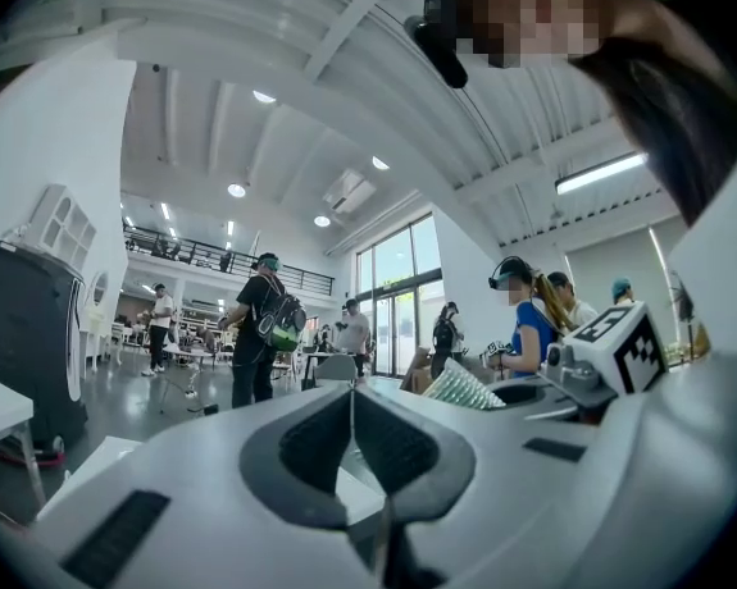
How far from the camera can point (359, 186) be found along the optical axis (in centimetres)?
511.7

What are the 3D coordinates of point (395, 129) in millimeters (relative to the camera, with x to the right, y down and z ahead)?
(263, -1467, 1419)

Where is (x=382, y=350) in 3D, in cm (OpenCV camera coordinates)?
(43.7, 169.9, 578.7)

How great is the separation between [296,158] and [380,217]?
10.210 ft

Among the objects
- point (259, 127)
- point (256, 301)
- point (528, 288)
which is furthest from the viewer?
point (259, 127)

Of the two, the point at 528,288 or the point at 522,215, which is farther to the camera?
the point at 522,215

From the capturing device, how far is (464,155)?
5.409 ft

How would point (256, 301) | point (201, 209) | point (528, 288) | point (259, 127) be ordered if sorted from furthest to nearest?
point (201, 209) > point (259, 127) > point (256, 301) > point (528, 288)

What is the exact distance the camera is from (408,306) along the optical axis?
539.9 cm

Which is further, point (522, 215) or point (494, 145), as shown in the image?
point (522, 215)

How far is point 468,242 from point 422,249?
153.8cm

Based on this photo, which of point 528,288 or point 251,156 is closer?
point 528,288

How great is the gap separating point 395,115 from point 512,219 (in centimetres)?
240.4

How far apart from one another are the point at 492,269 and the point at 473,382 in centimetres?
416.5

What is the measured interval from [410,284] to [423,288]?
0.405 m

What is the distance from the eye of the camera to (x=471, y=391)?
150 mm

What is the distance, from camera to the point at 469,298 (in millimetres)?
3802

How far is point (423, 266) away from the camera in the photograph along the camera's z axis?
522.3 centimetres

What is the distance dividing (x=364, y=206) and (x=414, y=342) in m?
4.708

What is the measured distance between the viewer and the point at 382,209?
582.8 cm

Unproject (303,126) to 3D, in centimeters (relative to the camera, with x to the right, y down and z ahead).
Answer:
(-159.8, -432.8, 384.2)

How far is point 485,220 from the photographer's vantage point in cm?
268.6

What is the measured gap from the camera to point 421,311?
506.6cm
